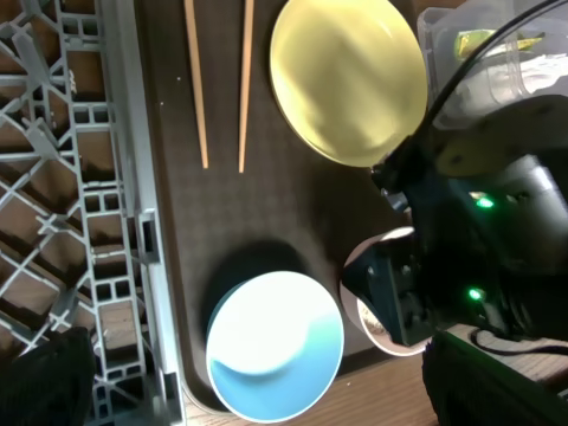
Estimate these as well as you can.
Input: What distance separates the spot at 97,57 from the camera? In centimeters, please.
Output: about 29.0 cm
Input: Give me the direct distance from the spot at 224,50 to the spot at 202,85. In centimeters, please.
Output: about 4.0 cm
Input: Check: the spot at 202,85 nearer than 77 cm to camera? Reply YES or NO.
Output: YES
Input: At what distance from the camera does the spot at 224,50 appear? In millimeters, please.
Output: about 342 mm
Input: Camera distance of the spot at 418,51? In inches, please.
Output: about 16.4 in
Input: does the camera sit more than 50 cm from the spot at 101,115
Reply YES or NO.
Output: NO
